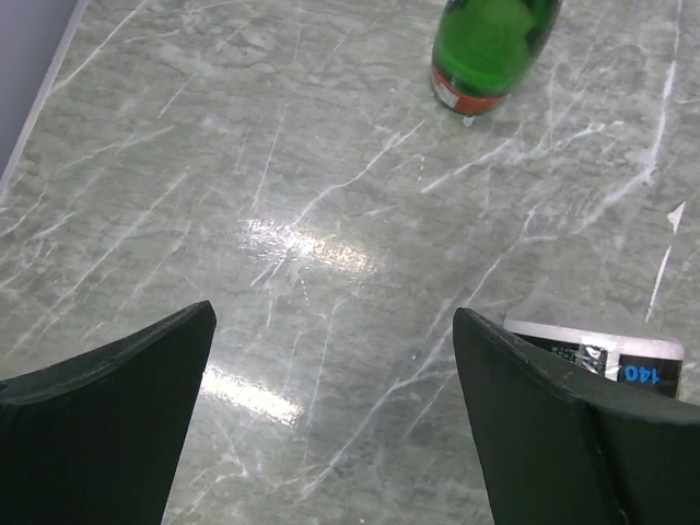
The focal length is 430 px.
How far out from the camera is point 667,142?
33.2 centimetres

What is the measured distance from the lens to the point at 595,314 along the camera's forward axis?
12.69 inches

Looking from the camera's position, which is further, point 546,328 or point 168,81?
point 168,81

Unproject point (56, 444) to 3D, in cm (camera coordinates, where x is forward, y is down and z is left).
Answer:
(7.1, 3.0, 4.9)

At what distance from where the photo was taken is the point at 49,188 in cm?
33.6

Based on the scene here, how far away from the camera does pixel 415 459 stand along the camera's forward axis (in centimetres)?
31.6

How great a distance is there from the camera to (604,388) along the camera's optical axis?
79 mm

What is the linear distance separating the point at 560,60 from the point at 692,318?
0.225 meters

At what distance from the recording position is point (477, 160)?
0.333 metres

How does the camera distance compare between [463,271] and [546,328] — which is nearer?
[546,328]

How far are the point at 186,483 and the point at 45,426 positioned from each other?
0.292 meters

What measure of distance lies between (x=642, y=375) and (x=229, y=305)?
10.54 inches

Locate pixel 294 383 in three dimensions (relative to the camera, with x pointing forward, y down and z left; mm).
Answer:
(321, 89, 40)

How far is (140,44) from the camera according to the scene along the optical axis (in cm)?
34.4

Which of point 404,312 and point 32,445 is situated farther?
point 404,312

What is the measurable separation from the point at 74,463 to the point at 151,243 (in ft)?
0.921

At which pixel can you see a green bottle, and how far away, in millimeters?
(489,49), 254 millimeters

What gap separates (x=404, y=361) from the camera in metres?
0.322
